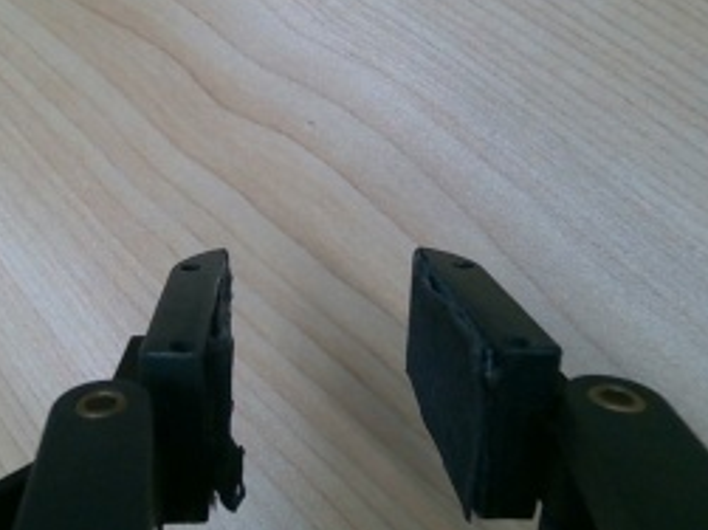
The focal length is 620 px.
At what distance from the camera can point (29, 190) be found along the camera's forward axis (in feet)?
0.49

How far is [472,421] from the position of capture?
7.6cm

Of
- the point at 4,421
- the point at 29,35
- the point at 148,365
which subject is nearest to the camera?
the point at 148,365

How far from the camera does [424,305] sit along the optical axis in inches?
3.64

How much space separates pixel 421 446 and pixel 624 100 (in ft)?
0.30

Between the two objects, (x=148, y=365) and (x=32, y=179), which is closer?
(x=148, y=365)

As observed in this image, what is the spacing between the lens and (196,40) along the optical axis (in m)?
0.16

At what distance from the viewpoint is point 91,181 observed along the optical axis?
150 millimetres

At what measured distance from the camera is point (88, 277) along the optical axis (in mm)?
145

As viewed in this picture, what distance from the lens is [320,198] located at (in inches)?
5.81

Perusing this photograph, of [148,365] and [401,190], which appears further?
[401,190]

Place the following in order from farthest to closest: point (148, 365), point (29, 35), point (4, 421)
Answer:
point (29, 35) > point (4, 421) > point (148, 365)

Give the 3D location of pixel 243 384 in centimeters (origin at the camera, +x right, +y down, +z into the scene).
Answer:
(-2.5, 2.8, 13.9)

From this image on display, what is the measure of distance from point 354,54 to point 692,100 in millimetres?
78

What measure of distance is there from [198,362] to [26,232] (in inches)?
4.14

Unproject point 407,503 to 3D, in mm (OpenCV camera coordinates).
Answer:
(11, 51, 133)

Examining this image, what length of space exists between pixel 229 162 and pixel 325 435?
0.07 meters

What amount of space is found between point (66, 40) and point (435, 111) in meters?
0.10

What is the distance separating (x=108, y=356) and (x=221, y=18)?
0.09 m

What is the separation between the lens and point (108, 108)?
155 mm

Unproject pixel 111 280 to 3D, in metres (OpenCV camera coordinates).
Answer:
(-0.060, 0.004, 0.145)

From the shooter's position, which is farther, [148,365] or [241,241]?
[241,241]

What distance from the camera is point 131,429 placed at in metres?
0.06
